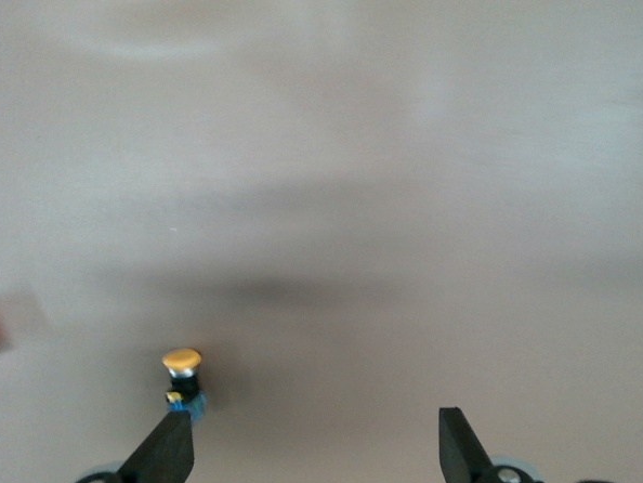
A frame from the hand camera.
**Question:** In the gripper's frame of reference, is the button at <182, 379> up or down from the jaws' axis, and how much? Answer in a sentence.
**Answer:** Shift 4.3 in down.

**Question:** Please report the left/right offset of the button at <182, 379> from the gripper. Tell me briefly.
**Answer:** Approximately 6.7 in to the left.

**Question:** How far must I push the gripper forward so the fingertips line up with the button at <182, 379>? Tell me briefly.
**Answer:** Close to 11.9 in.

